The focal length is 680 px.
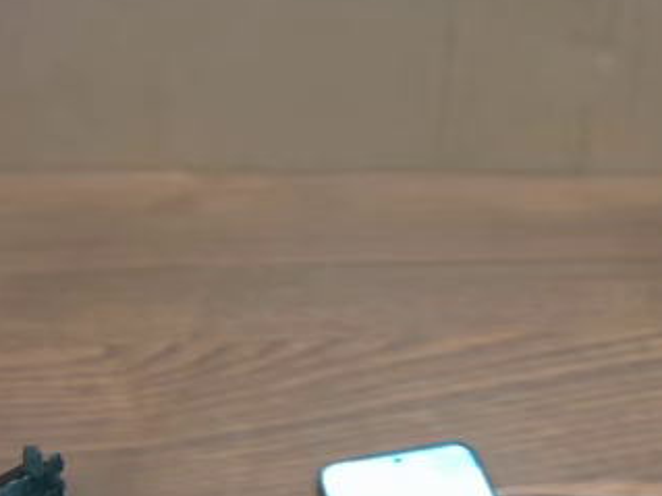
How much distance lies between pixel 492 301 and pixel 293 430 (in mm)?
174

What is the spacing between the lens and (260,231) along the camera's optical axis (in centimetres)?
52.8

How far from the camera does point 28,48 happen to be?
0.570 metres

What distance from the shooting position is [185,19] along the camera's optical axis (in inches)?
22.28

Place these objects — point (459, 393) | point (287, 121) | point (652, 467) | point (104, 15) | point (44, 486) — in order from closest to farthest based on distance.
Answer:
1. point (44, 486)
2. point (652, 467)
3. point (459, 393)
4. point (104, 15)
5. point (287, 121)

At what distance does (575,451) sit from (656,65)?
0.428 m

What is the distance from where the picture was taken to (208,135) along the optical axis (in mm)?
612

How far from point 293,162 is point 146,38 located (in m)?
0.160

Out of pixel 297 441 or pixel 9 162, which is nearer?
pixel 297 441

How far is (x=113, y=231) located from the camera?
522 mm

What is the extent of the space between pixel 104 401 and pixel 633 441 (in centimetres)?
27.7

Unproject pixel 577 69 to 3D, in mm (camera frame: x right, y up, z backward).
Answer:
(227, 164, -604)

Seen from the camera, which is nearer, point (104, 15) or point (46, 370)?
point (46, 370)

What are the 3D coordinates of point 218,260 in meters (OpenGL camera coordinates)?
(-0.078, -0.009, -0.489)

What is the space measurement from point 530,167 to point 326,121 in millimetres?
203

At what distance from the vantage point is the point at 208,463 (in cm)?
32.4

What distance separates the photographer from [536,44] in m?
0.592

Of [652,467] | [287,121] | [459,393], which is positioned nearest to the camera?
[652,467]

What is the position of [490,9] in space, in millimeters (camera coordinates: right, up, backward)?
(139, 206, -575)

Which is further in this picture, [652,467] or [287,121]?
[287,121]

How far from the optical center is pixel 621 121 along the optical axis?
630 millimetres

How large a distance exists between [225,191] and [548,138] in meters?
0.307

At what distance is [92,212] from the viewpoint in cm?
54.9
